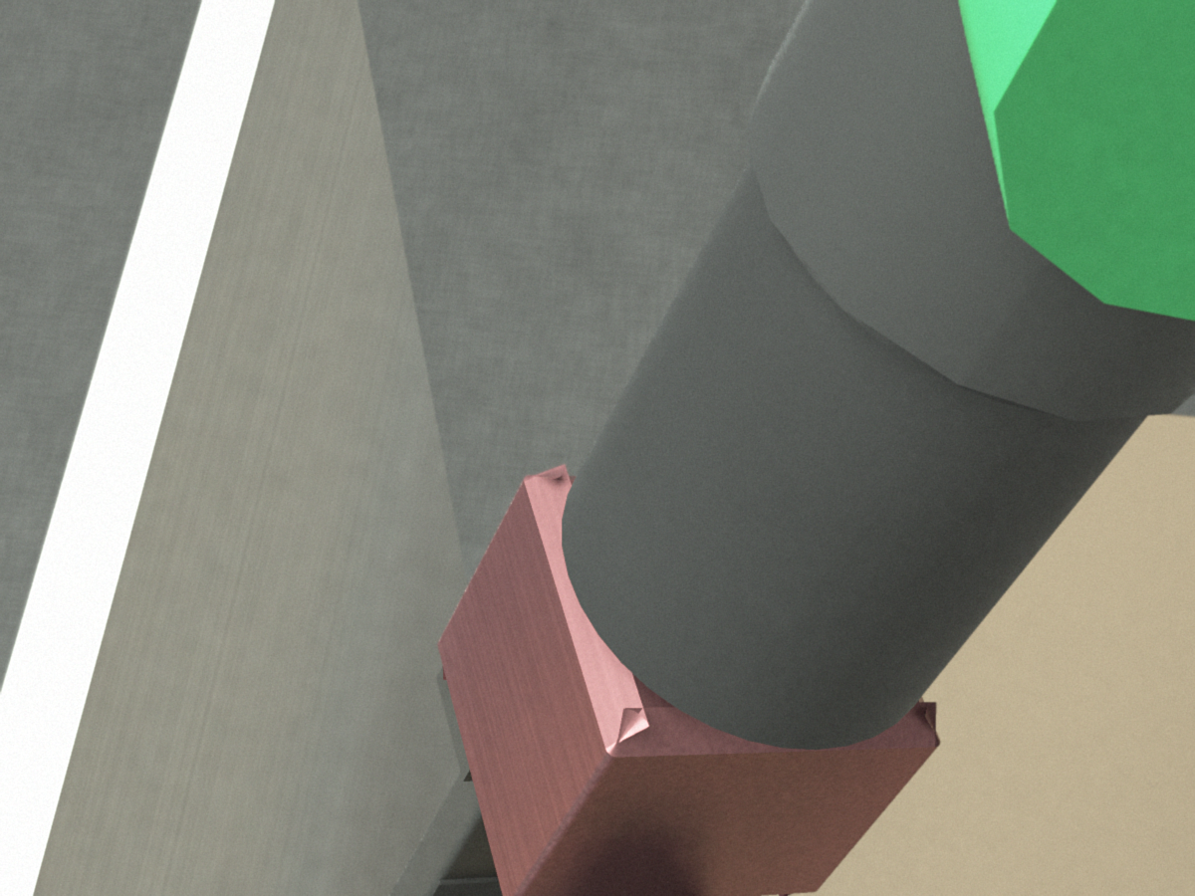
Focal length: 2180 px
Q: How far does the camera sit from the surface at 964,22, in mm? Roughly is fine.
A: It's roughly 213mm from the lens.
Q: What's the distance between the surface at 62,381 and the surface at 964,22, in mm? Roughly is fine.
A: That's roughly 1627mm.
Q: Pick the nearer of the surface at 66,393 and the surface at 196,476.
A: Looks like the surface at 196,476.
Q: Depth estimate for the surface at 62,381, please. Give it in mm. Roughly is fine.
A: It's 1770mm away.
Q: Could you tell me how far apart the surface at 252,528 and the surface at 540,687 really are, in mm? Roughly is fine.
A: ~353mm
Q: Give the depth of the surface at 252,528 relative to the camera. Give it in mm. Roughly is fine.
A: 649mm from the camera.
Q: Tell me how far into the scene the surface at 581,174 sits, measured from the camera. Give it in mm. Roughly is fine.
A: The surface at 581,174 sits about 1857mm away.
